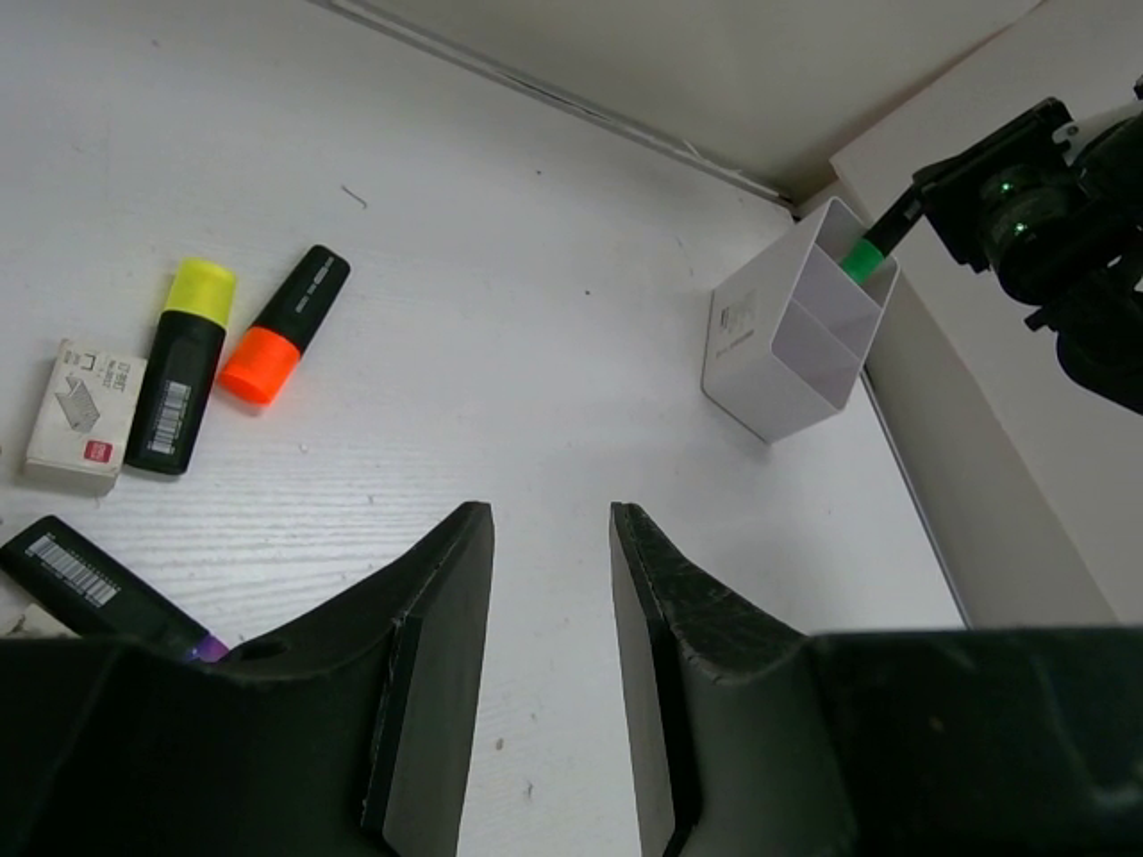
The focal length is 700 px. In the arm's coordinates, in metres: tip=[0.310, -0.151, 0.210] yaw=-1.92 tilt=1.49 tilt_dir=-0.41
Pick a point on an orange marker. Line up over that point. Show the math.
Orange marker: at (283, 329)
Where the gripper would land: (266, 694)
Gap right in the image ≈ -0.037 m, ignoring height (the point only appears right of the landing spot because of the viewpoint)
Gap up in the image ≈ 0.162 m
Image right, in the arm's axes = (cos(yaw), sin(yaw)) = (cos(-1.92), sin(-1.92)) = (-0.342, -0.940)
Image up, in the arm's axes = (-sin(yaw), cos(yaw)) = (0.940, -0.342)
Move = gap right × image right + gap up × image up = -0.037 × (-0.342, -0.940) + 0.162 × (0.940, -0.342) = (0.165, -0.021) m
Goal = tip + move = (0.310, -0.151) + (0.165, -0.021) = (0.475, -0.172) m
Distance to move = √(0.165² + (-0.021)²) = 0.166 m
Lined up already (within 0.02 m)? 0.166 ≥ 0.02, so no
